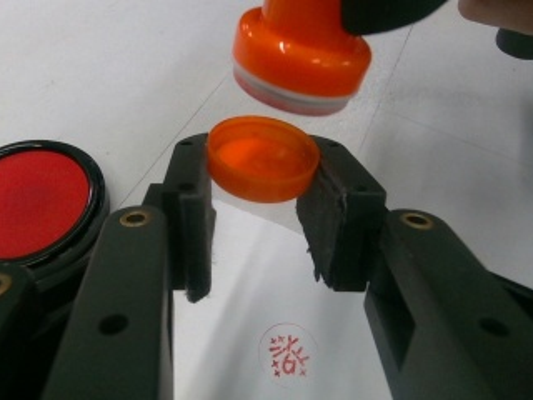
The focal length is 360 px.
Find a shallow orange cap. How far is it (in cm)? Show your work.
Location: (262, 154)
Edges: (209, 160), (318, 160)
Span in pixels = 318 - 209 = 109 px
Physical span ~ 2.5 cm
Depth = focal length * physical span / span in pixels = 360 * 2.5 / 109 = 8.3 cm
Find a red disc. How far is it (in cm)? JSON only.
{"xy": [22, 202], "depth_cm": 15.7}
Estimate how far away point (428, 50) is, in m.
0.257
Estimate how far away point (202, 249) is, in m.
0.080
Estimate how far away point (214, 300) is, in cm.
15.1
